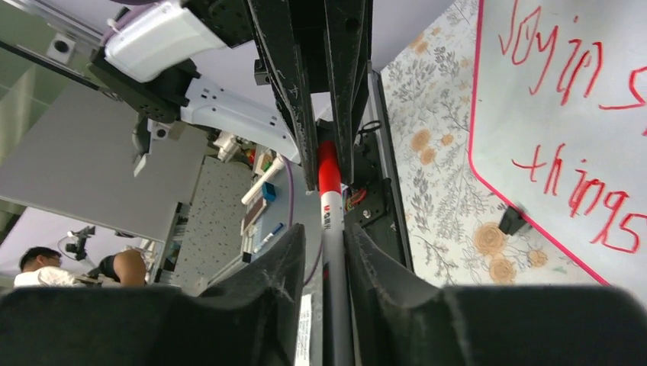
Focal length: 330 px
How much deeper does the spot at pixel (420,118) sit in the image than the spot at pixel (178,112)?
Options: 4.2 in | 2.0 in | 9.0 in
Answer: 4.2 in
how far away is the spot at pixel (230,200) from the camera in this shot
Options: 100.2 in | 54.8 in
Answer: 100.2 in
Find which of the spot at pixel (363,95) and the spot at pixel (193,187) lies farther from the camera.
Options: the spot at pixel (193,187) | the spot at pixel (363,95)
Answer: the spot at pixel (193,187)
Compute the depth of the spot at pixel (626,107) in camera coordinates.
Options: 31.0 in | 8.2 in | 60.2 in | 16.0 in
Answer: 8.2 in
